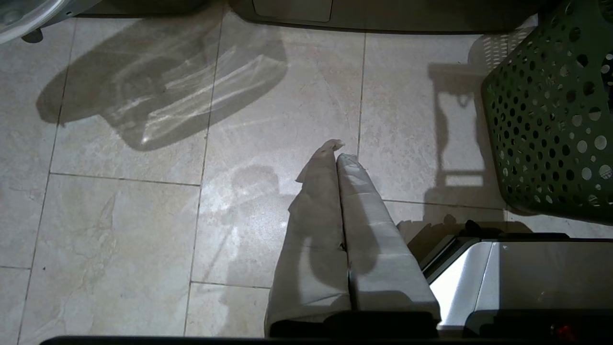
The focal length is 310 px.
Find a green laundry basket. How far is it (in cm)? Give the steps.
Position in the image: (548, 87)
Opposite edges: (547, 19), (547, 213)
Size in the image = 213 - 19 = 194 px
Real size ≈ 32.1 cm
Distance = focal length · real size / size in the image = 310 · 32.1 / 194 = 51.3 cm
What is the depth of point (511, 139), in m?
0.60
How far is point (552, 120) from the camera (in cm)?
49.5
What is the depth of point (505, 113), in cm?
61.5
